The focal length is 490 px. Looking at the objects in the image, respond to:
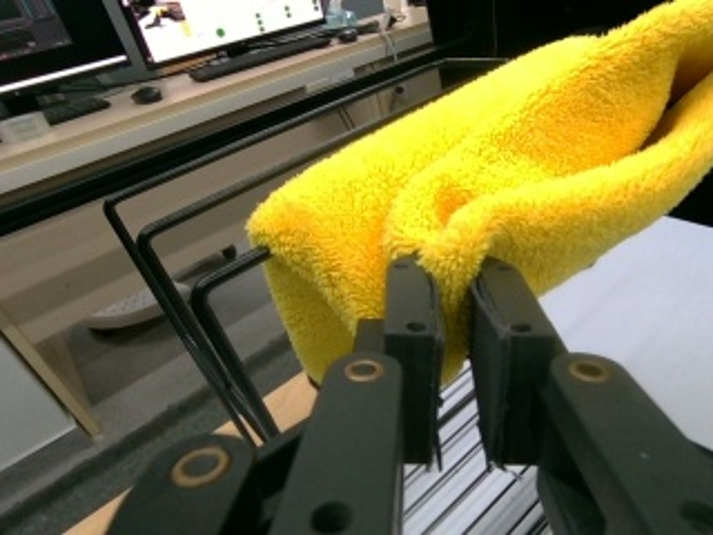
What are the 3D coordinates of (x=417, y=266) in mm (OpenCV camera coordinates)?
(13, 0, 98)

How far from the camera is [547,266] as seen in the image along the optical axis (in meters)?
0.111

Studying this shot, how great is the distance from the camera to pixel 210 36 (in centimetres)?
153.5

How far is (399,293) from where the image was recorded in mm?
90

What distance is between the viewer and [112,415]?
56.92 inches

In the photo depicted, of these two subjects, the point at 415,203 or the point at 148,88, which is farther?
the point at 148,88

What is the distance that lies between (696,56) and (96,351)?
1.921 meters

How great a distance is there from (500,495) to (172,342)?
1.528 meters

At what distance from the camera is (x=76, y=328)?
188.4 centimetres

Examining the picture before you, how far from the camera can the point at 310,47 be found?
151.3 centimetres

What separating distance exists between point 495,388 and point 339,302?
1.69 inches

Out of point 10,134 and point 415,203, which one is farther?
point 10,134

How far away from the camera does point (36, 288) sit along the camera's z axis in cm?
121.4

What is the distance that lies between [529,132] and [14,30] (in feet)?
5.351

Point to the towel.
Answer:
(549, 168)

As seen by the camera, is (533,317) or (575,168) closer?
(533,317)

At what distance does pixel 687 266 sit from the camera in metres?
0.467

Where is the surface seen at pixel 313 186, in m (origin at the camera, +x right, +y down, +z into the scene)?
(-0.010, -0.019, 0.117)
